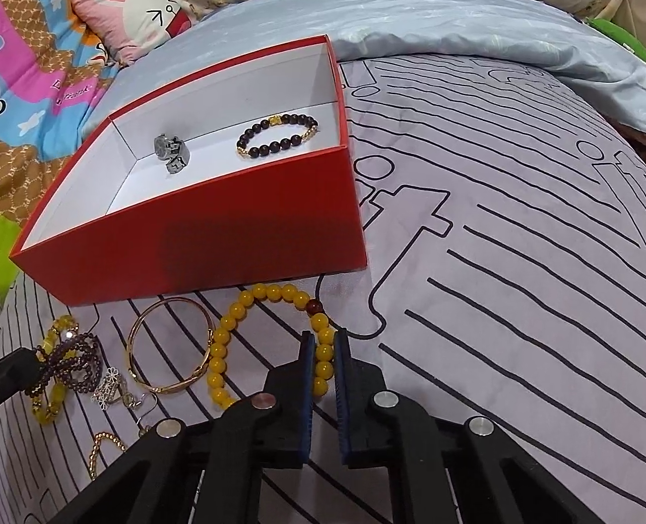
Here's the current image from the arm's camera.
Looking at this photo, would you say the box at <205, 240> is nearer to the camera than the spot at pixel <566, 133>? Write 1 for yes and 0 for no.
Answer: 1
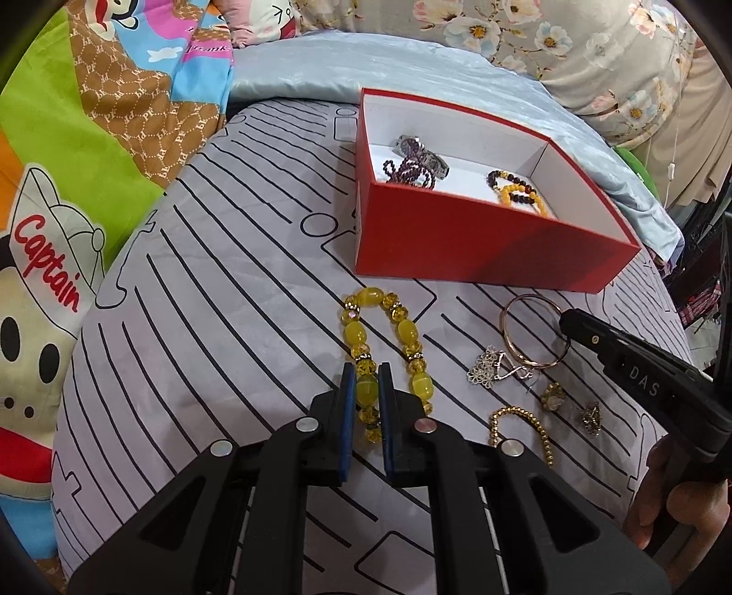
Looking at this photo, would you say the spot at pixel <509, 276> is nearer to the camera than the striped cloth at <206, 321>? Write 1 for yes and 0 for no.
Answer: 0
